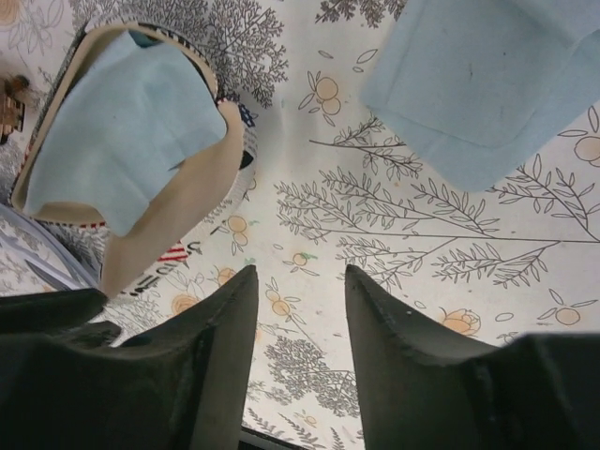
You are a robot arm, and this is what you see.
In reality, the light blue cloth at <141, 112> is 6.6 centimeters wide.
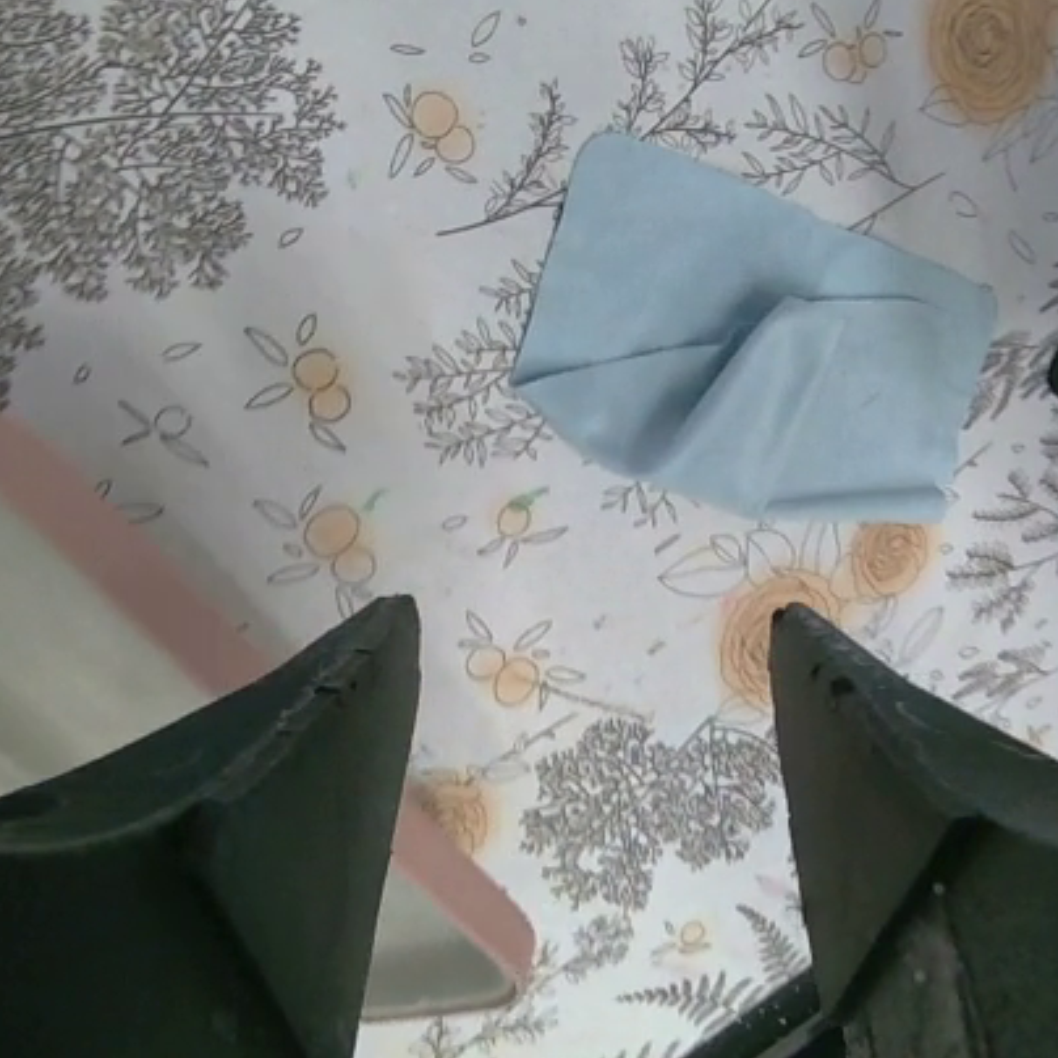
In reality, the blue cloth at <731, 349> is 7.8 centimeters wide.
